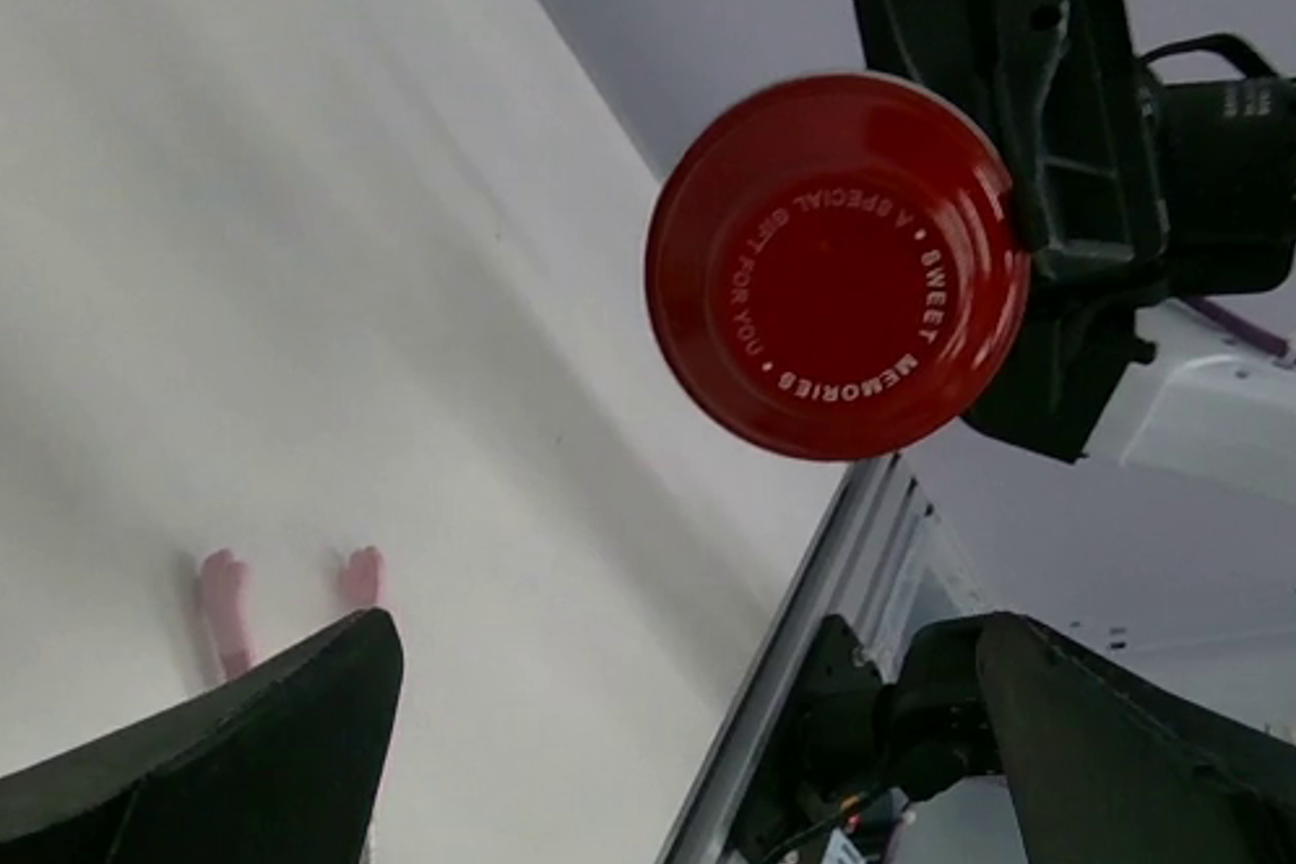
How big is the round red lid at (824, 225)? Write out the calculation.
Real size ≈ 8.2 cm
Opposite edges: (792, 81), (877, 454)
Apparent size = √((877 - 792)² + (454 - 81)²) = 383 px
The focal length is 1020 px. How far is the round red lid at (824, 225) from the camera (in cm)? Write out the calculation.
Depth = focal length × real size / apparent size = 1020 × 8.2 / 383 = 21.8 cm
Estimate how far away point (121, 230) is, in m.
0.406
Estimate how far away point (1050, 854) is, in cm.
12.3
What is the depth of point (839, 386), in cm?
21.9
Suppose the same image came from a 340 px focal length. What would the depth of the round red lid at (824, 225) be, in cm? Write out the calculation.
Depth = focal length × real size / apparent size = 340 × 8.2 / 383 = 7.3 cm
